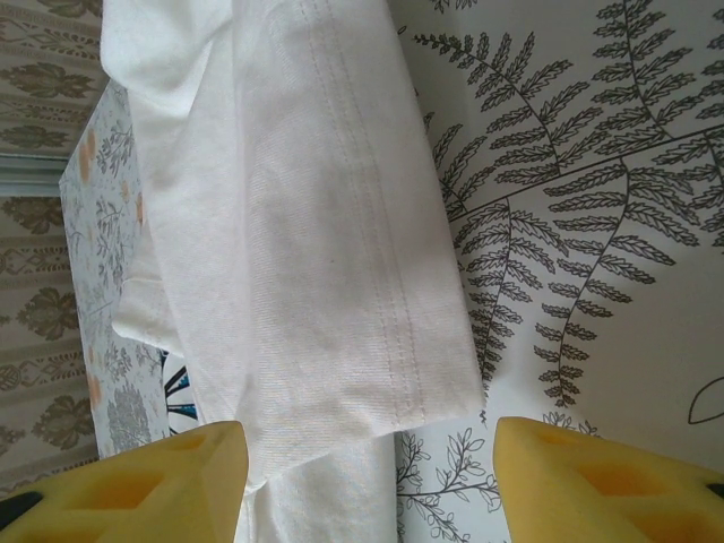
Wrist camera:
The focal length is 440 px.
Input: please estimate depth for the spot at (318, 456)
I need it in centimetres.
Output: 11.9 cm.
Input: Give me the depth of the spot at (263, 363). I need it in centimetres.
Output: 12.8 cm.
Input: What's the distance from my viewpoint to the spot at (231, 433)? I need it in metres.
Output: 0.085 m.
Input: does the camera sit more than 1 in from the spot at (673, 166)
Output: Yes.
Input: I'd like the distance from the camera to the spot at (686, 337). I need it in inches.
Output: 3.1 in.
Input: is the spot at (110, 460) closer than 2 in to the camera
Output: No.
